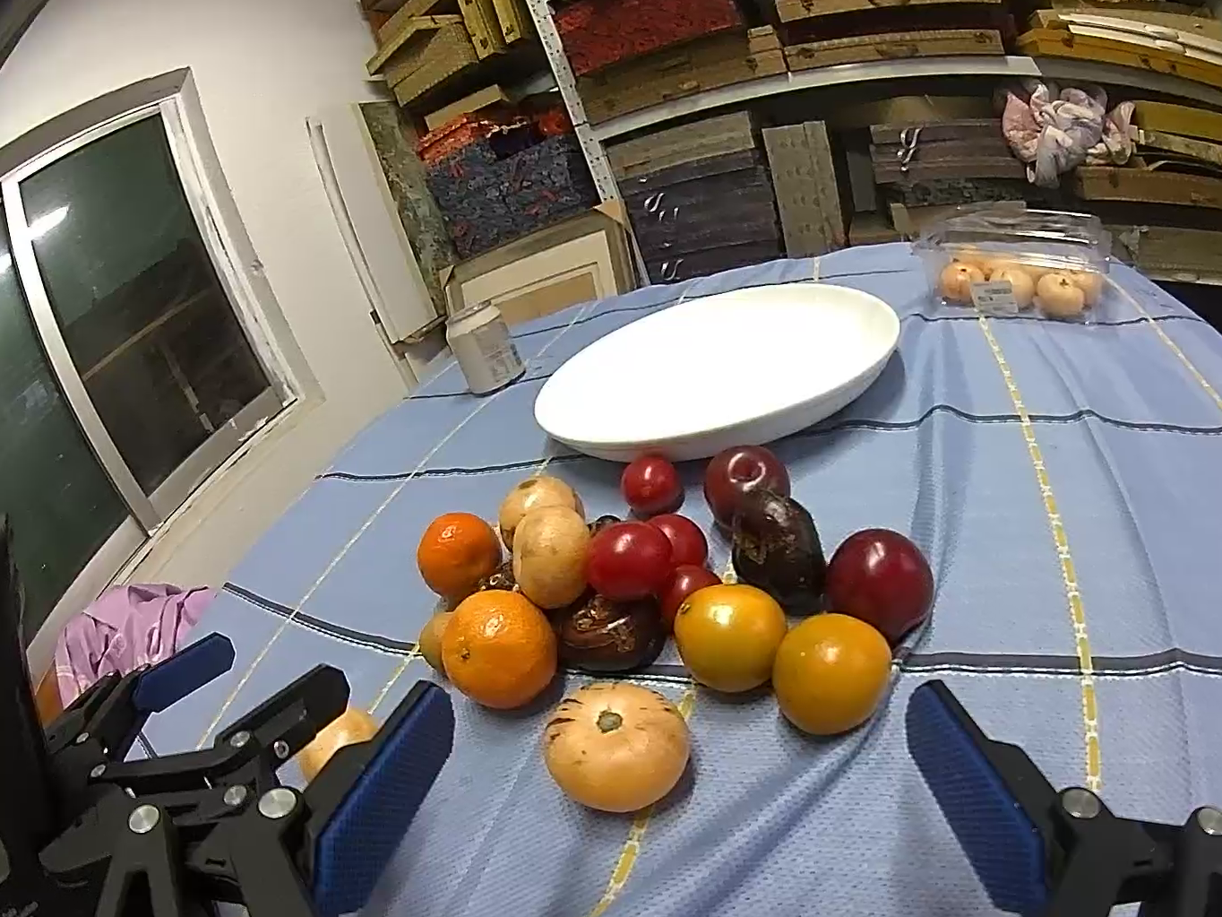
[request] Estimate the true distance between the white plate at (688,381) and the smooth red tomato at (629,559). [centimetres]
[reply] That's roughly 24.4 centimeters.
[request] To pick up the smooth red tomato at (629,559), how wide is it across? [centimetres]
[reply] Maybe 3.2 centimeters.
